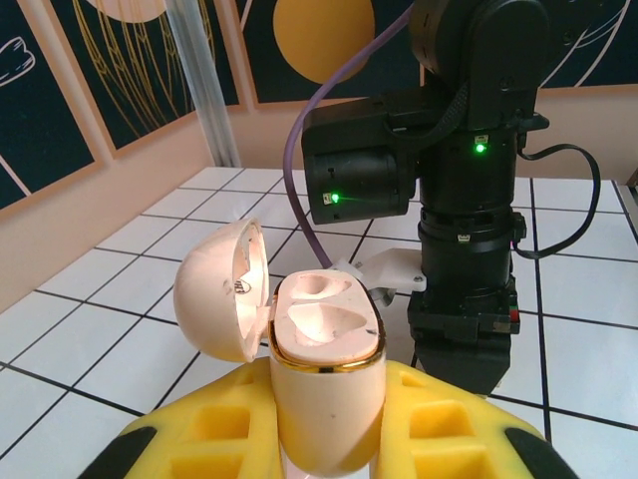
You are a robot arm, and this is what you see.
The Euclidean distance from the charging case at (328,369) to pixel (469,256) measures 8 in.
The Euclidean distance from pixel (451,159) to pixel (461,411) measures 7 in.
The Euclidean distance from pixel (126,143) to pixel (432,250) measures 22 in.
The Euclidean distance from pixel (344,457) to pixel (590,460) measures 11 in.
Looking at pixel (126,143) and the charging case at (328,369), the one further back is pixel (126,143).
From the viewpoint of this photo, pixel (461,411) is 3 in away.
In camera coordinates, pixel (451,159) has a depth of 9 in.
